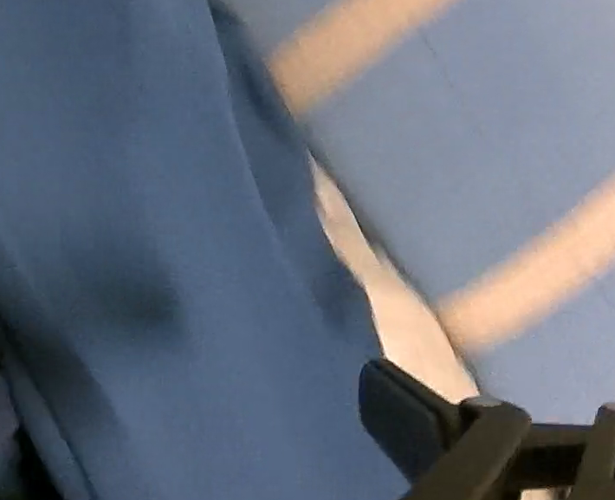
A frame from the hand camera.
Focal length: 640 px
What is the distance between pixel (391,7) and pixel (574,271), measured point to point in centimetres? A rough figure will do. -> Around 24 centimeters.
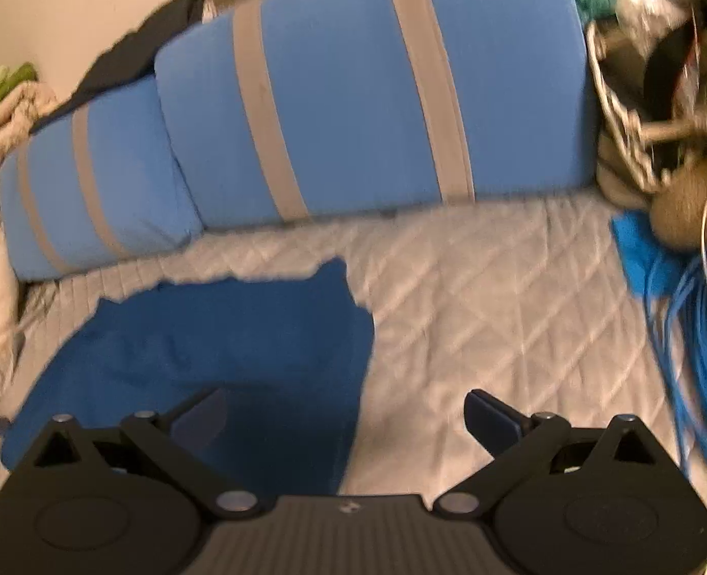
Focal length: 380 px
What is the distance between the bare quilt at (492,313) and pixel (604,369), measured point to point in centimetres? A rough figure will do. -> Around 12 centimeters.
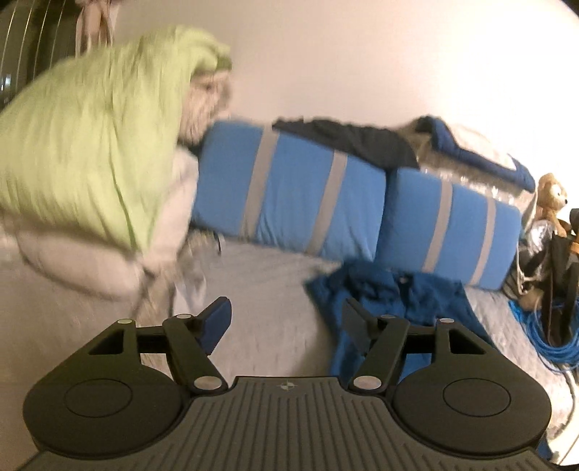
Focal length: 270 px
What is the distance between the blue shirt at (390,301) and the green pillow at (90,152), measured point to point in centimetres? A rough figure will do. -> Around 63 centimeters.
